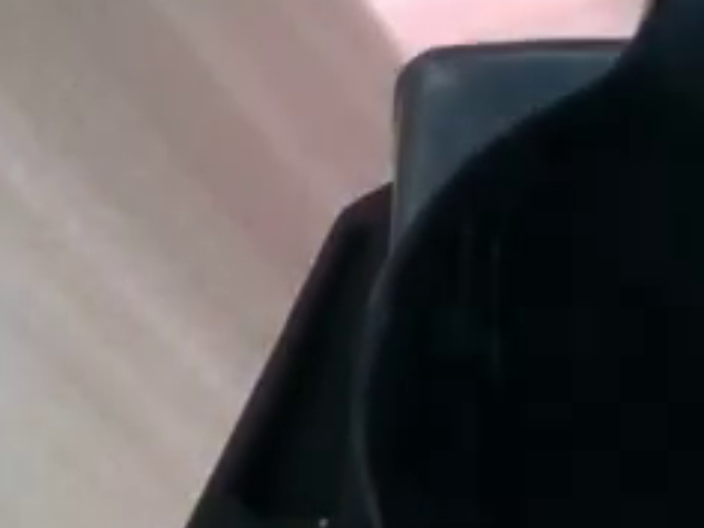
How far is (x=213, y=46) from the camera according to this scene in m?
0.43

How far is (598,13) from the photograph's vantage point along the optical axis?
1.426 ft

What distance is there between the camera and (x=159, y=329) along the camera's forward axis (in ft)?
1.32

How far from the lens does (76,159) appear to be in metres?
0.38

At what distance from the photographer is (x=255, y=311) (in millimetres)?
435

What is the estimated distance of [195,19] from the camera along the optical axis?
0.43 m

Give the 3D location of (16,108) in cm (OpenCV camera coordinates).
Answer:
(-11.9, -5.6, 36.9)

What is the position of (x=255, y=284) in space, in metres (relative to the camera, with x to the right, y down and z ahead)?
(-0.041, 0.009, 0.437)

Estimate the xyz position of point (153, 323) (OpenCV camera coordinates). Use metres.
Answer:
(-0.077, 0.023, 0.399)

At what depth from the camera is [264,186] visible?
0.45 metres

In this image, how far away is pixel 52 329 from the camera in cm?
36.9

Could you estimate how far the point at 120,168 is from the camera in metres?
0.40
